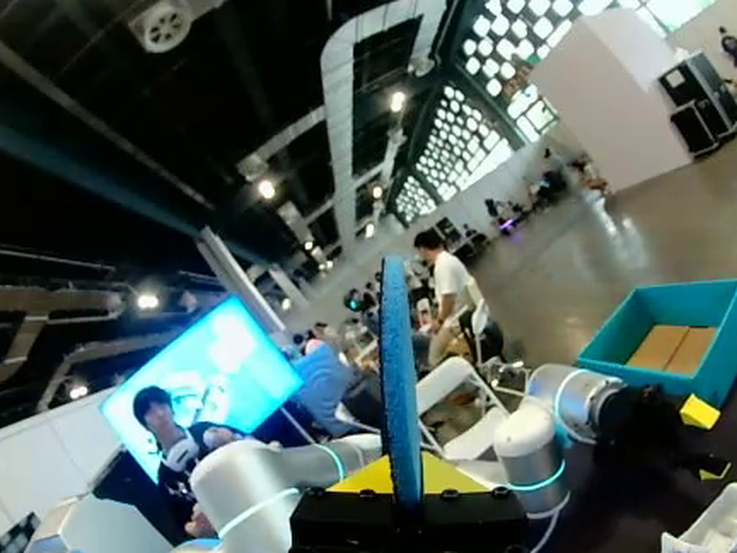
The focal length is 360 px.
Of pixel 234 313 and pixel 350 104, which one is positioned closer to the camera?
pixel 234 313

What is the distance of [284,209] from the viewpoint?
308.01 inches

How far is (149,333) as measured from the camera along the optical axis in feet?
19.627

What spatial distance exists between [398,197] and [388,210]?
38.3 cm

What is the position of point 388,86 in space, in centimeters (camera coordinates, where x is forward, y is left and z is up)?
(672.8, -29.6, 397.0)

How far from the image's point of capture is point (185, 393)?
165.8 centimetres

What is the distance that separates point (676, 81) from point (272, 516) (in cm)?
635.1

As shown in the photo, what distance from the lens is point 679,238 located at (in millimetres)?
2445

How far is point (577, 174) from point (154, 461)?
7.698 meters

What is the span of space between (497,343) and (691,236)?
2179mm

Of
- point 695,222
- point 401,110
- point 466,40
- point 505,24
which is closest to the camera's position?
point 695,222

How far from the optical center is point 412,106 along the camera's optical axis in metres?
7.560

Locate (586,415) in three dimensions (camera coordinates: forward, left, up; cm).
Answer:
(39.4, -29.2, -18.3)

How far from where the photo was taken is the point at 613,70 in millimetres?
3920

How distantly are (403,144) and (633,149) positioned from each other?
4989mm

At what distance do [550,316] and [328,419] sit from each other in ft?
7.964

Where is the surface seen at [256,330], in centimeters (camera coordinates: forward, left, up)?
(190.7, 62.2, -28.2)

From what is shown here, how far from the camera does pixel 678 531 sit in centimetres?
28.6

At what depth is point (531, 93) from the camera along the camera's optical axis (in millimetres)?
5884

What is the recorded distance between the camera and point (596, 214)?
5.110 m

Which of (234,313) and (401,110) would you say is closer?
(234,313)

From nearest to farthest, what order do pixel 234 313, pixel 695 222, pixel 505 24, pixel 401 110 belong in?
pixel 234 313, pixel 695 222, pixel 505 24, pixel 401 110

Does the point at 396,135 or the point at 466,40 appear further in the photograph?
the point at 396,135
